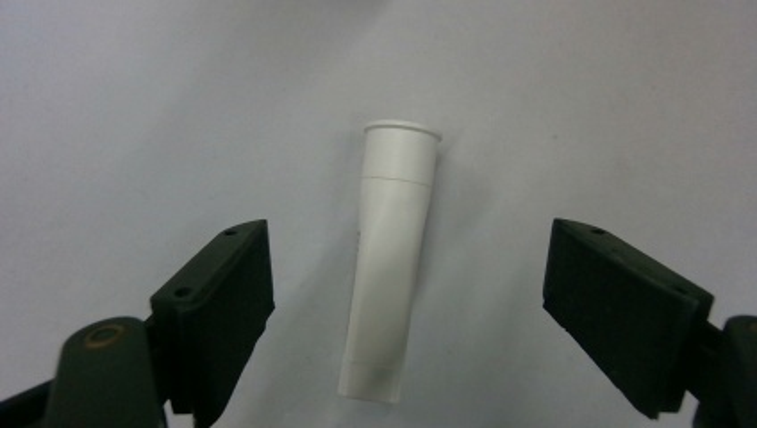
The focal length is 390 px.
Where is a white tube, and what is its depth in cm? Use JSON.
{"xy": [390, 259], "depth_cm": 12.9}
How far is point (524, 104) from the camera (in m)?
0.152
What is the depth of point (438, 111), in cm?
15.2
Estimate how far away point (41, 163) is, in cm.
15.3
